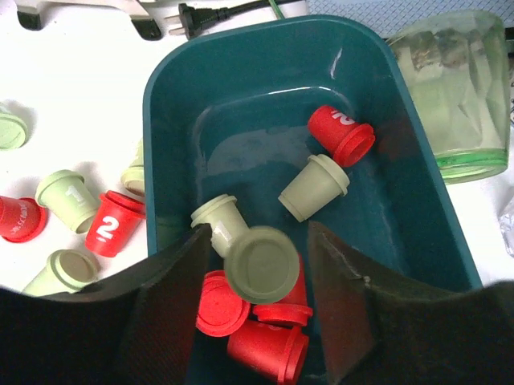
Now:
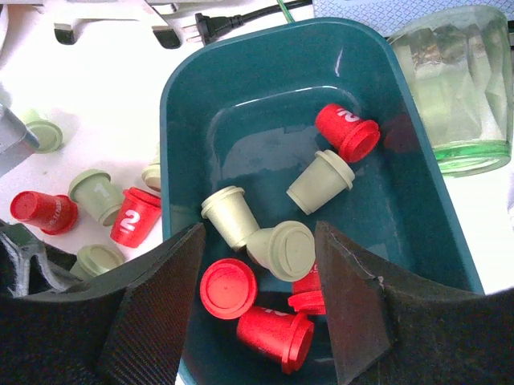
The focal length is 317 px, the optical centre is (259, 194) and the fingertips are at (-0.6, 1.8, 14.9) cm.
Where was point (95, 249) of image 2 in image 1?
[70, 258]
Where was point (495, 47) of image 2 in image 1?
[495, 54]
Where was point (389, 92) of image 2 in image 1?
[387, 95]
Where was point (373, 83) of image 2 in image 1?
[369, 86]
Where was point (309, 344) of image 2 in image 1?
[303, 359]
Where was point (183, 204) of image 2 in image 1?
[168, 209]
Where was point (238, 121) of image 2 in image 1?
[225, 120]
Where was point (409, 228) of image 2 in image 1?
[406, 235]
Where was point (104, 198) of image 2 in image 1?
[77, 203]
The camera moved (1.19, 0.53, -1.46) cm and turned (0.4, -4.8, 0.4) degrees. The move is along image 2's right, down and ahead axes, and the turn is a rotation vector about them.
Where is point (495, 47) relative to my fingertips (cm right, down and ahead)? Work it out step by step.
Match in image 1: (495, 54)
Lens distortion: small
Corrected for the turn = (495, 54) rotated by (-0.4, 4.8, -0.4) degrees = (537, 45)
Parallax in x = 537 − 495 = 42 px
Pixels from centre = 537 − 259 = 278 px
Depth = (focal length × move right − pixels from centre × move ahead) / parallax = (317 × 1.19 − 278 × (-1.46)) / 42 = (377.23 − (-405.88)) / 42 = 783.11 / 42 = 18.6 cm
Right of the camera ≈ 14.0 cm
Down from the camera ≈ -8.8 cm
From the fingertips = (right, down, depth) − fingertips = (14.0, -8.8, 18.6) − (-0.6, 1.8, 14.9) = (14.6, -10.6, 3.7) cm
If I closed now, would that point be between the fingertips? no
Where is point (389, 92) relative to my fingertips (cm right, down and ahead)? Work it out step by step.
Match in image 1: (387, 95)
Lens distortion: small
Corrected for the turn = (387, 95) rotated by (-0.4, 4.8, -0.4) degrees = (418, 93)
Parallax in x = 418 − 389 = 29 px
Pixels from centre = 418 − 259 = 159 px
Depth = (focal length × move right − pixels from centre × move ahead) / parallax = (317 × 1.19 − 159 × (-1.46)) / 29 = (377.23 − (-232.14)) / 29 = 609.37 / 29 = 21.0 cm
Right of the camera = (x − centre x) × depth / focal length = (389 − 259) × 21.0 / 317 = 8.6 cm
Down from the camera = (y − centre y) × depth / focal length = (92 − 194) × 21.0 / 317 = -6.8 cm
From the fingertips = (right, down, depth) − fingertips = (8.6, -6.8, 21.0) − (-0.6, 1.8, 14.9) = (9.2, -8.6, 6.1) cm
If I closed now, would that point be between the fingertips? no
